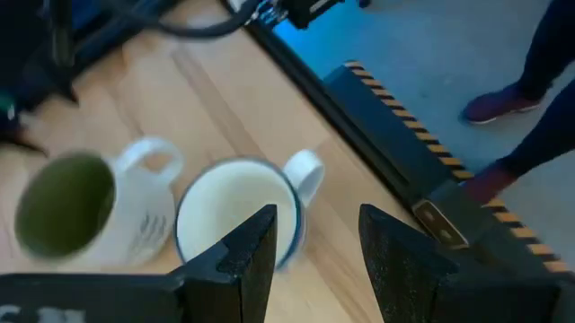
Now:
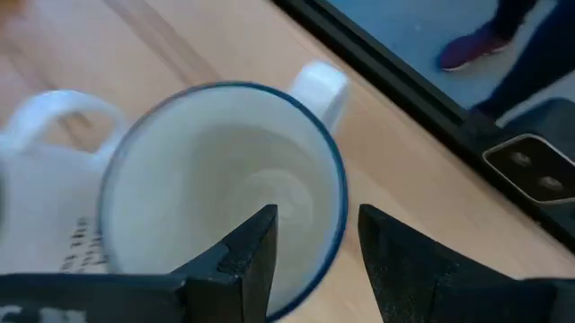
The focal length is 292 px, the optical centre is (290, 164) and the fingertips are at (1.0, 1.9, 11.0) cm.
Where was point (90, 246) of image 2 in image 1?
[148, 234]
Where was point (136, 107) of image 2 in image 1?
[188, 147]
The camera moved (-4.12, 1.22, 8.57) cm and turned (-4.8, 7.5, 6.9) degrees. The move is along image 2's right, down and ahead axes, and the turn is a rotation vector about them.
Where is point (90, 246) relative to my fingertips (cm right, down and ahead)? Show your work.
Match in image 1: (148, 234)
Lens distortion: small
Without the rotation = (148, 234) rotated by (4.8, -7.5, -6.9) degrees = (110, 232)
Parallax in x = 110 - 90 = 20 px
Pixels from centre = 110 - 290 = -180 px
Depth = (focal length · move right - pixels from centre · move ahead) / parallax = (292 · (-4.12) - (-180) · 8.57) / 20 = (-1203.04 - (-1542.6)) / 20 = 339.56 / 20 = 17.0 cm
Right of the camera ≈ -11.8 cm
Down from the camera ≈ 4.9 cm
From the fingertips = (right, down, depth) - fingertips = (-11.8, 4.9, 17.0) - (1.0, 1.9, 11.0) = (-12.8, 3.0, 6.0) cm
Is that point where the fingertips would close? no
